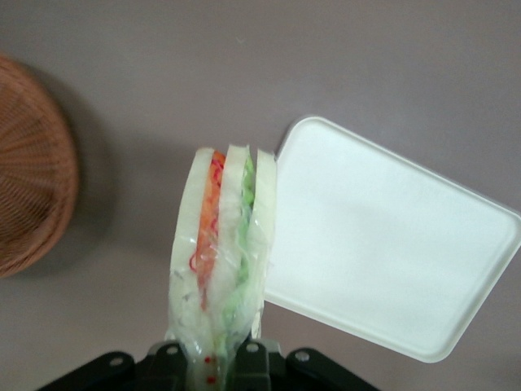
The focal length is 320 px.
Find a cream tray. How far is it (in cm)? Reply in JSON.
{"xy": [382, 244], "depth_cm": 45.7}
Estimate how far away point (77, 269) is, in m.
0.452
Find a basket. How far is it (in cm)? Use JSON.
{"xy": [33, 168], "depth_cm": 40.5}
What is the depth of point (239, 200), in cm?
14.6
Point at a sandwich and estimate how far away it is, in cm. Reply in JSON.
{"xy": [221, 244], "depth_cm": 13.6}
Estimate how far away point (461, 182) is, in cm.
44.5
